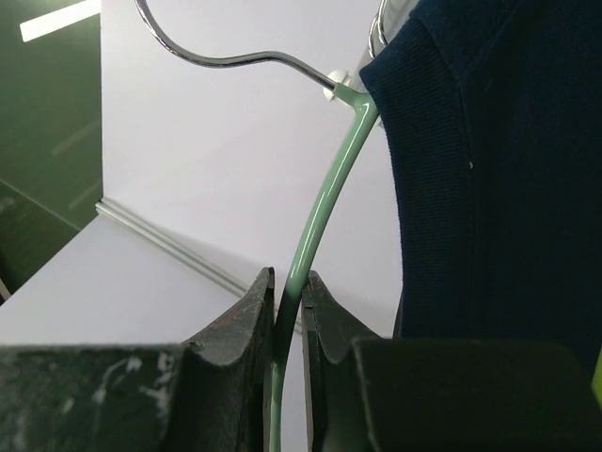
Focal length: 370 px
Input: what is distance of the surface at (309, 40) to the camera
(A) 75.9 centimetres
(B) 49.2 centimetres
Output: B
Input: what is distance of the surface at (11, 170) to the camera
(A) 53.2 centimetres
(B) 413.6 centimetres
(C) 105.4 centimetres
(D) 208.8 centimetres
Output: D
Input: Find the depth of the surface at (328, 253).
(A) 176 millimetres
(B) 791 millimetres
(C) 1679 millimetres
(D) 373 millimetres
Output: B
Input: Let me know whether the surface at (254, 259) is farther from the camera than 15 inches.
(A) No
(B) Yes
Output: B
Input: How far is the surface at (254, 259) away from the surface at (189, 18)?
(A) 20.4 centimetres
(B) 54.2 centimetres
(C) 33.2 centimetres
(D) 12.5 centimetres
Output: B
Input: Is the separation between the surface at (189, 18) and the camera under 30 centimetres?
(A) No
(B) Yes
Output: A
